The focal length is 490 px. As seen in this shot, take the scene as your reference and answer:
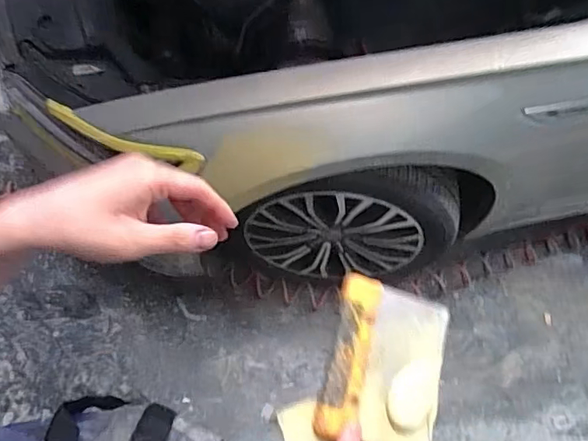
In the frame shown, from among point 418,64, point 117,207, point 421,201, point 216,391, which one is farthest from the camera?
point 216,391

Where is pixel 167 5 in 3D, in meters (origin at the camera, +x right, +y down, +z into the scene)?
(-0.311, -0.522, 1.215)

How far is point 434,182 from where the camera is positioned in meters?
1.174

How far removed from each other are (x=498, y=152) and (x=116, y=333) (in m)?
1.249

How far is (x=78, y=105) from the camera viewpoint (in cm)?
103.4

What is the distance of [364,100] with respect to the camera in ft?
3.143

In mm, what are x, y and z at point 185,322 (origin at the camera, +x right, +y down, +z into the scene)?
(-364, 342, 1614)

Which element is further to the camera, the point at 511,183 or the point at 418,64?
the point at 511,183

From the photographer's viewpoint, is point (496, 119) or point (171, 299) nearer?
point (496, 119)

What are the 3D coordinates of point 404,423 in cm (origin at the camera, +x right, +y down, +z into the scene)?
(10.6, 19.6, 47.1)

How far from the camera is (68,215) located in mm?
331

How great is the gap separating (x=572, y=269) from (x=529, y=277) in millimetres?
194

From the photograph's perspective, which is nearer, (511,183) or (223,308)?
(511,183)

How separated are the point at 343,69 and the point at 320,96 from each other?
6.9 cm

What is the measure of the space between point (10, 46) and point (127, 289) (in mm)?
824

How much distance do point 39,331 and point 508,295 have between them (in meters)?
1.606

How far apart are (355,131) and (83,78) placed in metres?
0.625

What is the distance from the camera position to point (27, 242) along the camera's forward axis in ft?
1.097

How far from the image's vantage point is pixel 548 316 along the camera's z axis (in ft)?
5.733

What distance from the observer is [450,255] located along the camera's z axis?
1.762 meters

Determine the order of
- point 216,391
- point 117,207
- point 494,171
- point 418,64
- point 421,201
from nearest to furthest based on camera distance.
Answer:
point 117,207, point 418,64, point 421,201, point 494,171, point 216,391

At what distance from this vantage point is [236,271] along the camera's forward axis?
1.667 meters

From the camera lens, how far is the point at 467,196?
4.319ft
